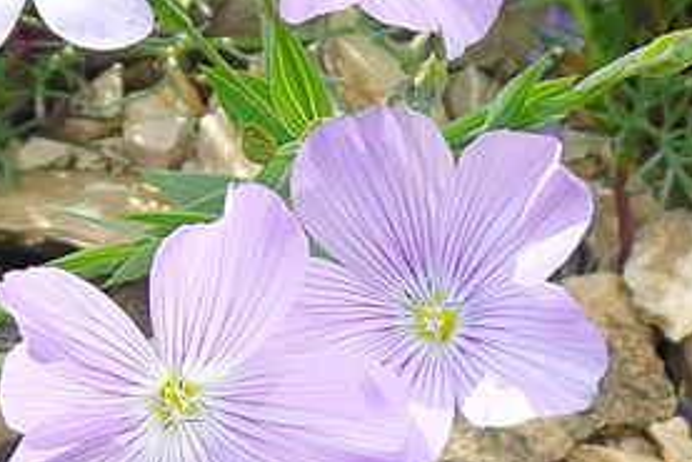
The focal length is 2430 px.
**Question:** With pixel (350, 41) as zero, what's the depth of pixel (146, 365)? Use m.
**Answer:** -0.083

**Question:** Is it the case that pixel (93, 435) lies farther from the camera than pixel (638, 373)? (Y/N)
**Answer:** N

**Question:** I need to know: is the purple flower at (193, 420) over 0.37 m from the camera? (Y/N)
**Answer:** N

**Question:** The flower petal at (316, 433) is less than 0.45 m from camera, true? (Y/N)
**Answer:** Y

